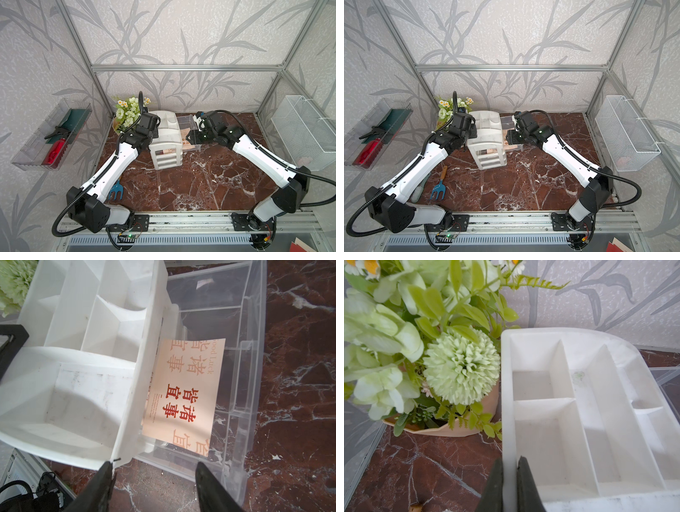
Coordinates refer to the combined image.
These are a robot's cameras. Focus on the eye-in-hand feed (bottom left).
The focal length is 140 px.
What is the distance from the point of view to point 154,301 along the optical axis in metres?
0.151

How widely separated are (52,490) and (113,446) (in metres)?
0.440

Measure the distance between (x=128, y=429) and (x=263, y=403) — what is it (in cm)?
28.4

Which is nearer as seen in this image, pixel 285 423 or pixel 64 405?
pixel 64 405

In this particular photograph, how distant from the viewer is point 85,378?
7.37 inches

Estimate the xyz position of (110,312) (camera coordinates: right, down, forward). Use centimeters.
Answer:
(-7.3, -8.7, 17.3)

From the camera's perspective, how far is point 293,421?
0.287 m

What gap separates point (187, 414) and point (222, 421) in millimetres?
153

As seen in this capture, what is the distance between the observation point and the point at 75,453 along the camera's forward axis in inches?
4.89

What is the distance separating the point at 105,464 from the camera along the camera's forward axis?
86mm

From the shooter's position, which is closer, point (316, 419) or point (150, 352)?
point (150, 352)

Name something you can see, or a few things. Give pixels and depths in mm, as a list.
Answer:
- beige postcard [186, 395]: 205 mm

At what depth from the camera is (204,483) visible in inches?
3.18

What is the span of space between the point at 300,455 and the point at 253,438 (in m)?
0.071

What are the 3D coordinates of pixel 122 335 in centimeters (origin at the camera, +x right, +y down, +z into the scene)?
(-6.2, -6.3, 18.3)

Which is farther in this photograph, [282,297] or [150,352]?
[282,297]

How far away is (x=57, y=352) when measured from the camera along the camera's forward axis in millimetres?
162

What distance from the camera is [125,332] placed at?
182 mm
